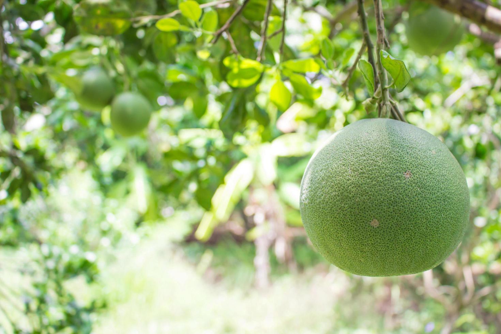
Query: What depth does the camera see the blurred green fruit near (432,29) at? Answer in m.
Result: 1.147
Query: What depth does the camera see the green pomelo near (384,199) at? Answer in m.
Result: 0.552
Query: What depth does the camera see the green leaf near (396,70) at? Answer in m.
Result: 0.569
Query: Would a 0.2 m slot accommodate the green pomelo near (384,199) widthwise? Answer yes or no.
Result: Yes.
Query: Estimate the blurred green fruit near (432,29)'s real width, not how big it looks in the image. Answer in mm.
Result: 118
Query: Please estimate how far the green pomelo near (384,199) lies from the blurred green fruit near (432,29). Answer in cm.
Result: 72.0
